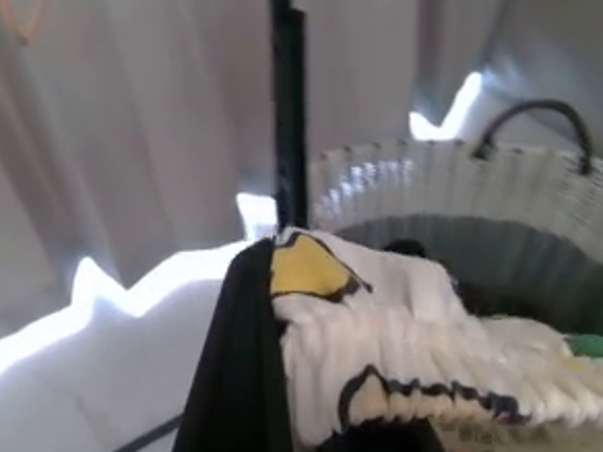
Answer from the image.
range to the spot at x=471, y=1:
1440 mm
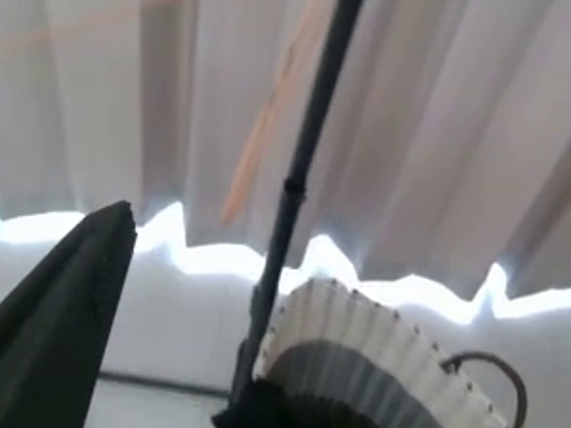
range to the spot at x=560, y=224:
1286 mm
